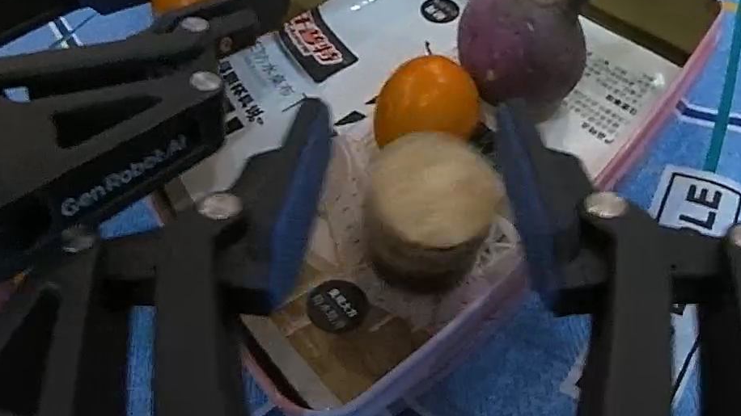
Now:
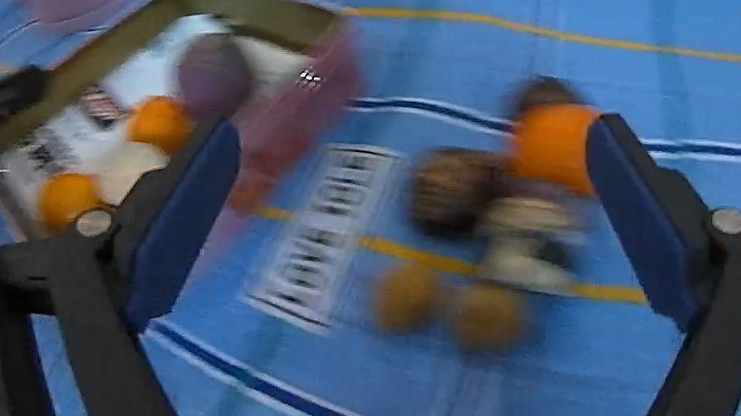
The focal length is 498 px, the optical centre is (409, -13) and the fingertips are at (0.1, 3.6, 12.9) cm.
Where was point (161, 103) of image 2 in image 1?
[438, 67]
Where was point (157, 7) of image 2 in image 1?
out of view
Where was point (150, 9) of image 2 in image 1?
out of view
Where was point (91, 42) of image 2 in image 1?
out of view
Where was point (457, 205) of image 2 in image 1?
out of view
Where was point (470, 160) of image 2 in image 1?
out of view
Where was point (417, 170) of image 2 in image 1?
out of view
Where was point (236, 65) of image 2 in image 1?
[572, 35]
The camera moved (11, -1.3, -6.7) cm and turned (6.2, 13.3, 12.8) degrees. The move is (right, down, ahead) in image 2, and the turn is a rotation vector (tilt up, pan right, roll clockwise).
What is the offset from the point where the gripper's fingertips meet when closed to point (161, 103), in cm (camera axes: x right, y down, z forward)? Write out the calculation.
Same point in image 1: (438, 67)
Lens distortion: too large to triangulate
Depth: about 22.7 cm
Right of the camera: about -12.7 cm
Down from the camera: about 5.9 cm
From the fingertips = (right, down, depth) - fingertips = (-12.7, 5.9, 22.7) - (0.1, 3.6, 12.9) = (-12.8, 2.3, 9.8) cm
Between the fingers? no
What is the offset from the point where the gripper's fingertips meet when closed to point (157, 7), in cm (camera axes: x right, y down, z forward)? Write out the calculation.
Same point in image 1: out of view, so can't triangulate
Depth: about 30.3 cm
Right of the camera: about -16.9 cm
Down from the camera: about 1.3 cm
From the fingertips = (right, down, depth) - fingertips = (-16.9, 1.3, 30.3) - (0.1, 3.6, 12.9) = (-17.0, -2.3, 17.4) cm
Between the fingers? no
